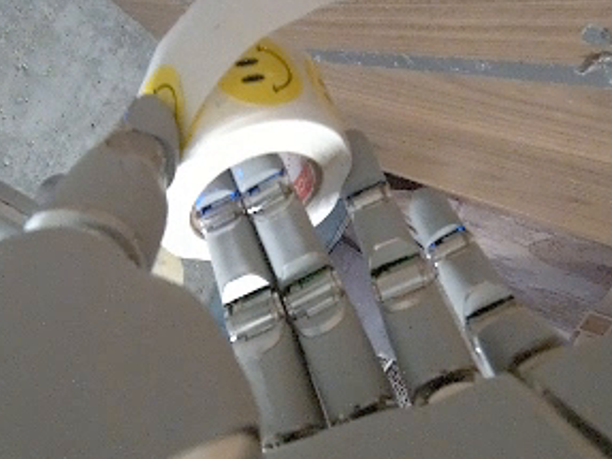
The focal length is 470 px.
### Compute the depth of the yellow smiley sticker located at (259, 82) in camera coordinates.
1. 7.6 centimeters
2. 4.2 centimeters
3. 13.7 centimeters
3

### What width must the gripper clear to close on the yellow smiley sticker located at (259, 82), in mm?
20 millimeters.

